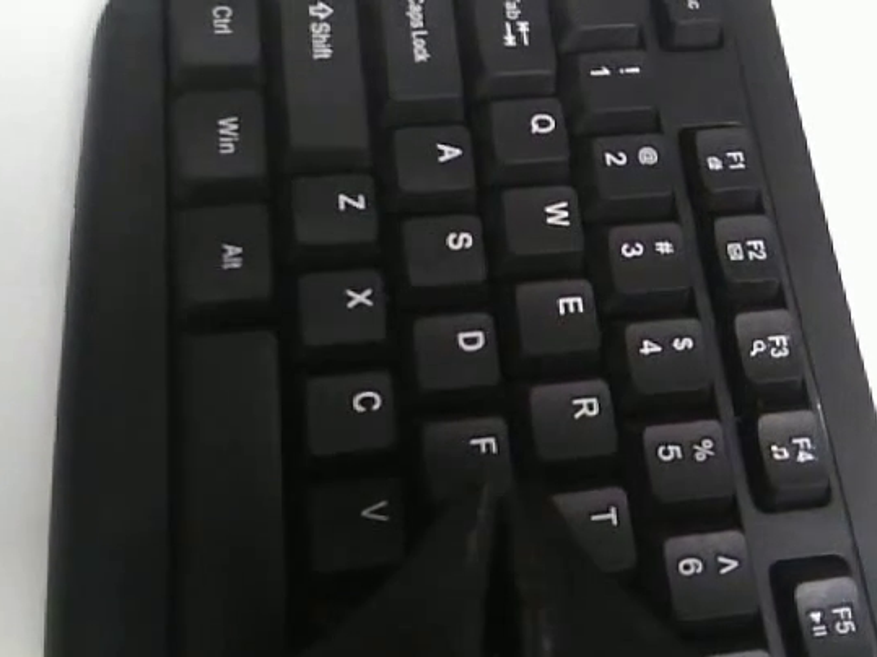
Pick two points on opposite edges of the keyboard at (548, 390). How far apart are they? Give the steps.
True size ≈ 14.3 cm
Edges: (62, 390), (868, 390)
Size in pixels = 868 - 62 = 806 px
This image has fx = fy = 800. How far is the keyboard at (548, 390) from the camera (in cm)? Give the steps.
Distance from the camera = focal length * true size / size in pixels = 800 * 14.3 / 806 = 14.2 cm
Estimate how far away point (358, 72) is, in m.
0.155
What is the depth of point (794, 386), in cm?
14.6
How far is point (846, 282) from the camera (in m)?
0.172
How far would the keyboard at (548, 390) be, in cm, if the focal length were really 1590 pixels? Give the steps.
Distance from the camera = focal length * true size / size in pixels = 1590 * 14.3 / 806 = 28.2 cm
